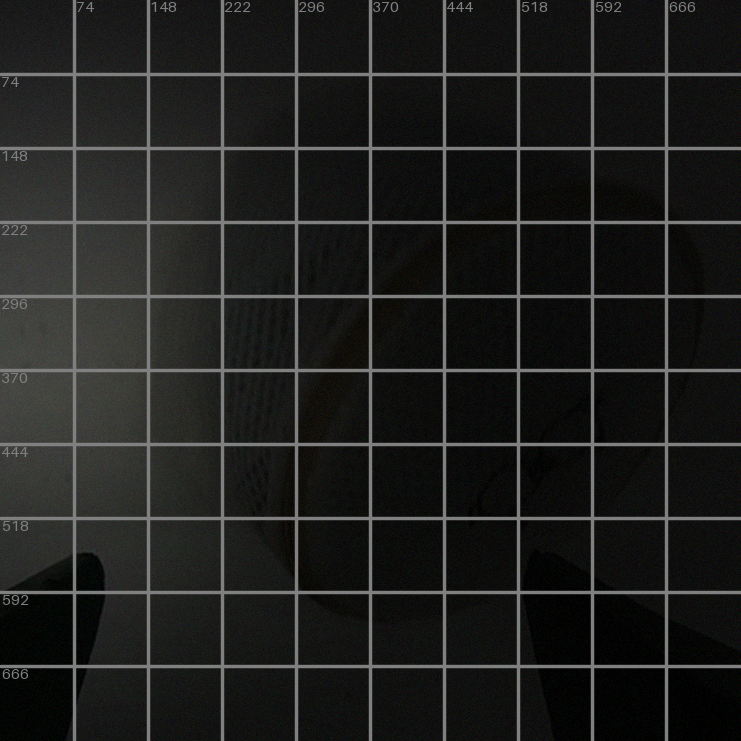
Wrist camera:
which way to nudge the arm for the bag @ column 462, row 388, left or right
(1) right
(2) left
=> 1
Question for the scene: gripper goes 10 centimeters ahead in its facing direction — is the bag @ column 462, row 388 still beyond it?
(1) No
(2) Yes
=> 1
